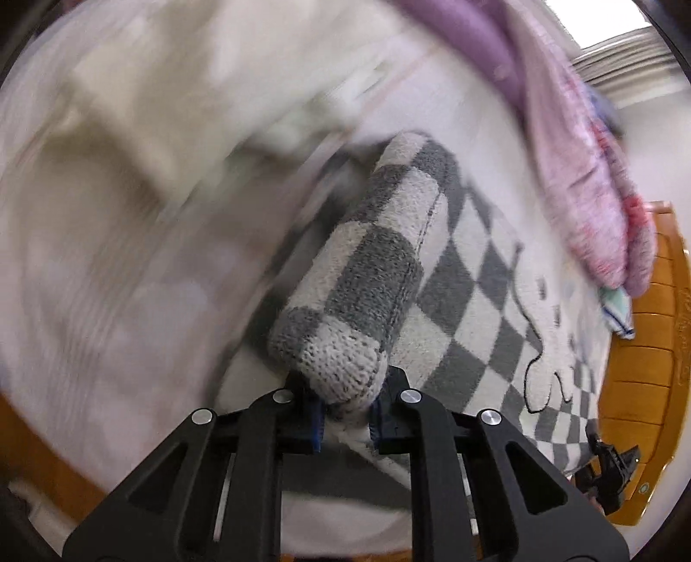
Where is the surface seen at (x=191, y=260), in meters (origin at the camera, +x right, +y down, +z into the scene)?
(-0.099, -0.011, 0.149)

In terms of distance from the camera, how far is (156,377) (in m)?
0.133

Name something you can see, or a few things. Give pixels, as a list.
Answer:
- bed (108, 260)
- thick soft sweater (467, 277)

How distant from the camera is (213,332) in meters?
0.153

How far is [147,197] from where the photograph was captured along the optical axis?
13.6 cm

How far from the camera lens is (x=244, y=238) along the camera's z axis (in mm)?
165

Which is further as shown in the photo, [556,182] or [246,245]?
[556,182]

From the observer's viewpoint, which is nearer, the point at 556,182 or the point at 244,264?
the point at 244,264

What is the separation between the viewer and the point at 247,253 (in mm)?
165

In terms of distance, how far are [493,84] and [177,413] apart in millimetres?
755

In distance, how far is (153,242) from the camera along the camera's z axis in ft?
0.453

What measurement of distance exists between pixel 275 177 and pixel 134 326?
0.143 meters

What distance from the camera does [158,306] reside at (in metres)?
0.138

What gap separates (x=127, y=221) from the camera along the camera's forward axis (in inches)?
5.10

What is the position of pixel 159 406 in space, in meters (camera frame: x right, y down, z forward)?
(-0.126, 0.087, 0.131)

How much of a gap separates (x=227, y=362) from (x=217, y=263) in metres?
0.065

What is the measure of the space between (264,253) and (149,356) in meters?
0.107
